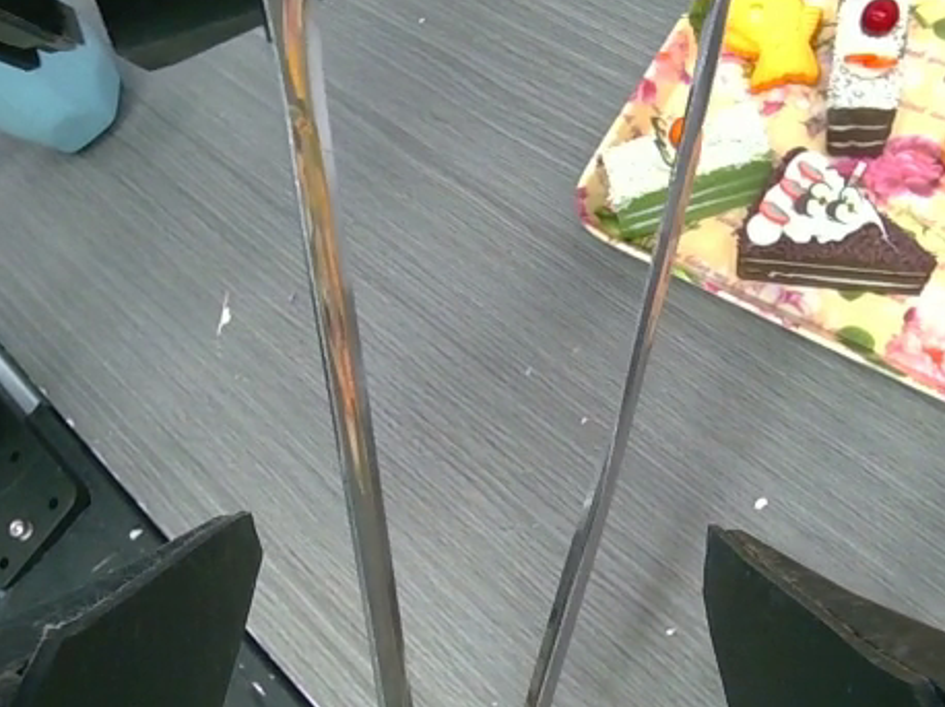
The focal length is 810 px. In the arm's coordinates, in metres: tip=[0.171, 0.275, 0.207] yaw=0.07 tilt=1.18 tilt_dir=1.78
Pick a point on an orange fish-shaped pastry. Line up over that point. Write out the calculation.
Orange fish-shaped pastry: at (772, 25)
Where the gripper would land: (629, 617)
Offset right in the picture ≈ 0.076 m
Offset up in the picture ≈ 0.245 m
Picture right, in the arm's axes = (cos(yaw), sin(yaw)) = (cos(0.07), sin(0.07)) = (0.998, 0.070)
Picture up, in the arm's axes = (-sin(yaw), cos(yaw)) = (-0.070, 0.998)
Move = offset right × picture right + offset up × picture up = 0.076 × (0.998, 0.070) + 0.245 × (-0.070, 0.998) = (0.059, 0.250) m
Goal = tip + move = (0.171, 0.275) + (0.059, 0.250) = (0.230, 0.525) m
Length of the move = √(0.059² + 0.250²) = 0.257 m
Lined up to begin with (within 0.02 m)? 0.257 ≥ 0.02, so no
